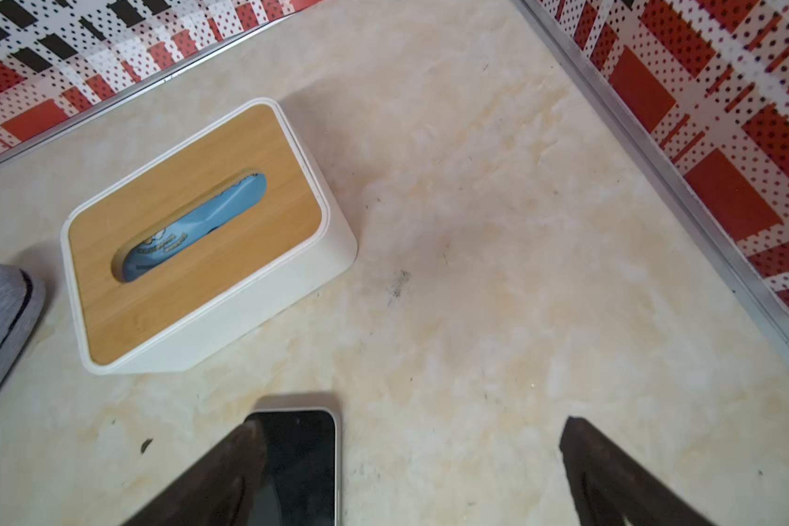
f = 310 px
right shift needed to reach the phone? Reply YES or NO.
NO

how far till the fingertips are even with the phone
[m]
0.055 m

